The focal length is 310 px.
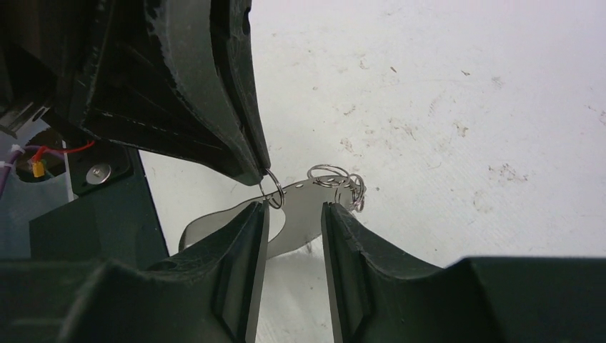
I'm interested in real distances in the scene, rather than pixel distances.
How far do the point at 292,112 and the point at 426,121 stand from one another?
6.42 inches

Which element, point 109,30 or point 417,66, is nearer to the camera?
point 109,30

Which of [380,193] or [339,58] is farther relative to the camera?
[339,58]

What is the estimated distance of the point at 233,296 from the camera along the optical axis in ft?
0.237

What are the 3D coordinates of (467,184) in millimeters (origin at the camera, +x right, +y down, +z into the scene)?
(174, 14, 322)

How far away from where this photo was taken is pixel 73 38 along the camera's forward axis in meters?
0.070

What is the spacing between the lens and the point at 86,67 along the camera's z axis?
8.1cm

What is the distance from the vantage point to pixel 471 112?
1.212 feet

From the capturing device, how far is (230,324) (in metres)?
0.070

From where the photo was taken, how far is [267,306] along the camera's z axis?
280mm

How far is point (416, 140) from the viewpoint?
35.6 centimetres

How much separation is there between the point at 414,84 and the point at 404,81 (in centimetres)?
1.3

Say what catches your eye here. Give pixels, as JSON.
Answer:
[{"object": "keyring", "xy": [280, 189]}]

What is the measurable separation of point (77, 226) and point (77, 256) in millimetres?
36

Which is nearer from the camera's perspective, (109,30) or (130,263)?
(109,30)

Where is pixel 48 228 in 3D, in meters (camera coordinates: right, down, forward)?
(-0.280, 0.064, 0.340)

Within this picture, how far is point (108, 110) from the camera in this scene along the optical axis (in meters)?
0.107

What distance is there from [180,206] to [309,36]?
312 millimetres
